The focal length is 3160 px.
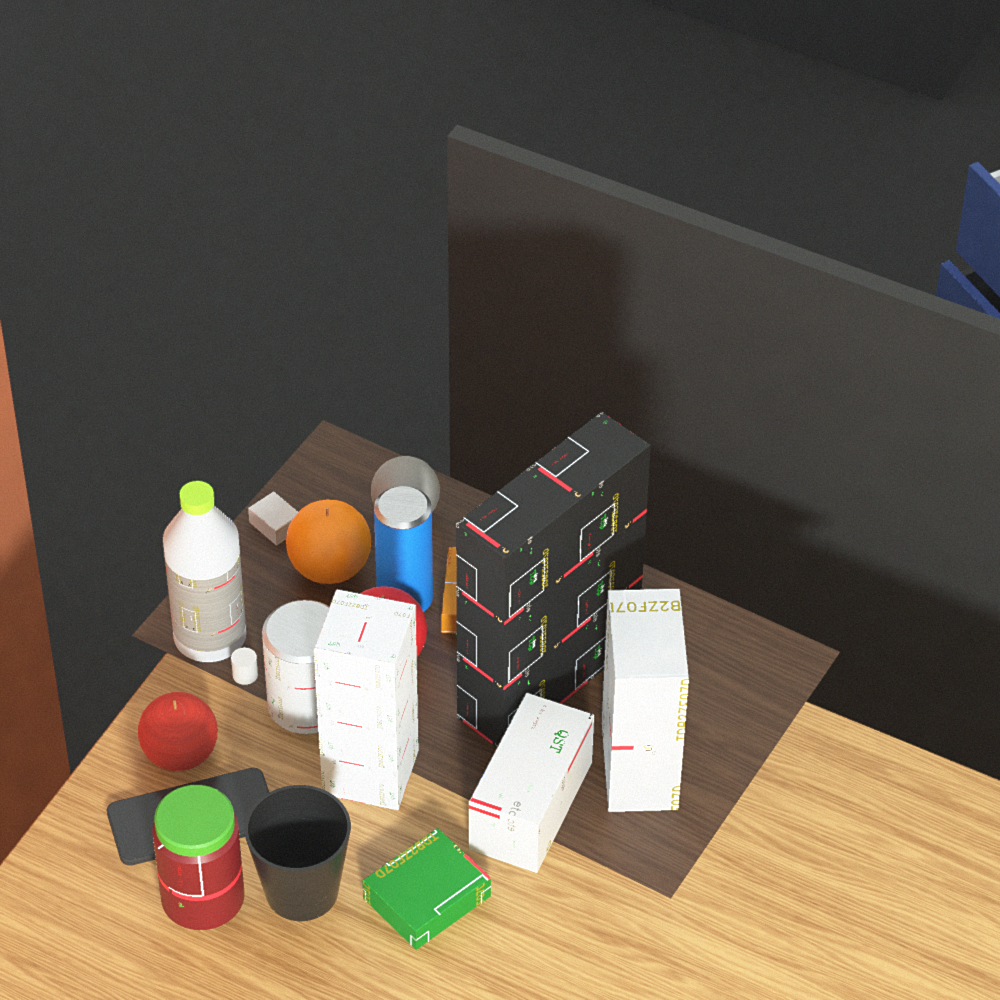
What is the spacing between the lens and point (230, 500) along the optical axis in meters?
4.090

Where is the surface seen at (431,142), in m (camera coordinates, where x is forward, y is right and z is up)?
(4.563, -0.099, 0.516)

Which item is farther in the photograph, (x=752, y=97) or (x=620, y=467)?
(x=752, y=97)

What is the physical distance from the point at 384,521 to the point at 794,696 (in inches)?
16.24

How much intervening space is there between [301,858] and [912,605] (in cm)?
81.2

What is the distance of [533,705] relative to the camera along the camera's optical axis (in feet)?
9.254

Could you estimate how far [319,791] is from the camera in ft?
8.948

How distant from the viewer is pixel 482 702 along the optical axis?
284.8cm

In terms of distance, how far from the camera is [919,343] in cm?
302.3

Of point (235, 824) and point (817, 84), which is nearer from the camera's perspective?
point (235, 824)

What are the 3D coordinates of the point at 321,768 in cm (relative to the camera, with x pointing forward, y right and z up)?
(281.1, -15.9, -23.9)

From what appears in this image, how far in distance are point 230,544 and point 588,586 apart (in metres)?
0.326

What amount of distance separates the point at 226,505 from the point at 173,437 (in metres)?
0.143

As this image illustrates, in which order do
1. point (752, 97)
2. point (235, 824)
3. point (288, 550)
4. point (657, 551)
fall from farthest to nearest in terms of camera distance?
point (752, 97), point (657, 551), point (288, 550), point (235, 824)

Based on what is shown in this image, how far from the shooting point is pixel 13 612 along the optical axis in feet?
11.208

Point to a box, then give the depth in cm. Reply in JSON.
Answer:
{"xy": [367, 698], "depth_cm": 272.0}

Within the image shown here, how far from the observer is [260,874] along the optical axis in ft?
8.891

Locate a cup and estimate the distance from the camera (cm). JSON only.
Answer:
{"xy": [299, 849], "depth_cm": 277.7}

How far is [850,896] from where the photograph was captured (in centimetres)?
277.0
